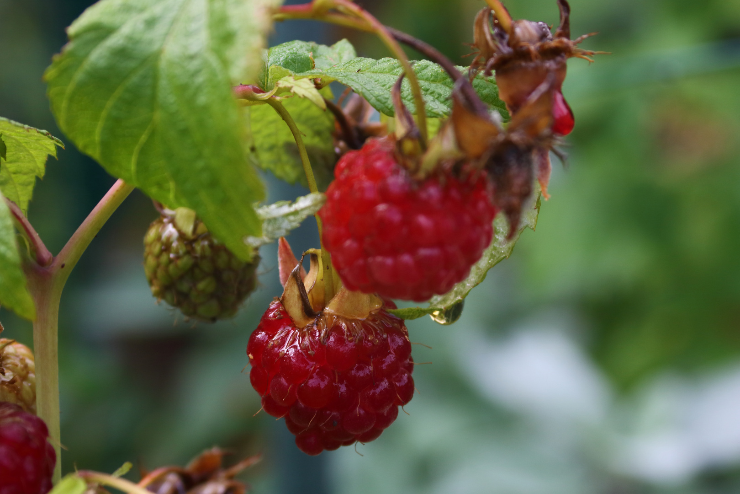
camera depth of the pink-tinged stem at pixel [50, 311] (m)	0.124
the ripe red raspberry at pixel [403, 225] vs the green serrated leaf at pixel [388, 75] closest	ripe red raspberry
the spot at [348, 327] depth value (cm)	13.4
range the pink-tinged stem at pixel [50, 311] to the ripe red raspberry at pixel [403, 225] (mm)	43
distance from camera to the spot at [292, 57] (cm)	14.3
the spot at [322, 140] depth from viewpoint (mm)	172
